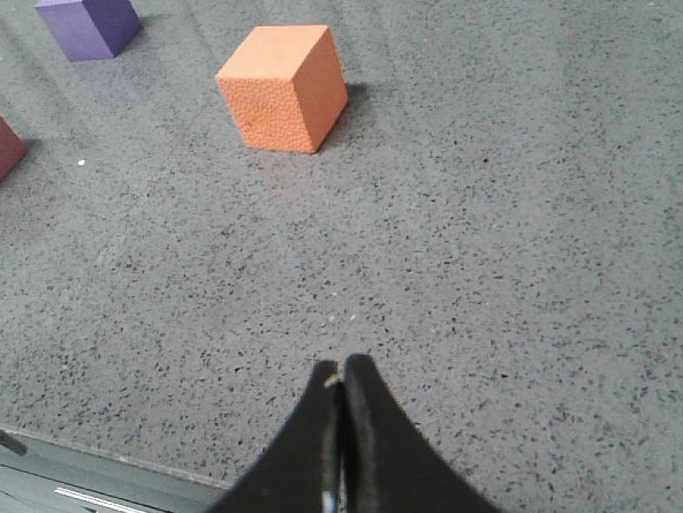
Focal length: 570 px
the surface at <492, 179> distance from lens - 335 mm
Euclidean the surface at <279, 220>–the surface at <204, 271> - 55 mm
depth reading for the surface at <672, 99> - 343 mm
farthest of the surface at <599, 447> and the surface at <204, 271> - The surface at <204, 271>
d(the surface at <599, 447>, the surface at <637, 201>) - 138 mm
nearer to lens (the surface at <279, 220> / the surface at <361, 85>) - The surface at <279, 220>
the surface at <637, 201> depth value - 300 mm
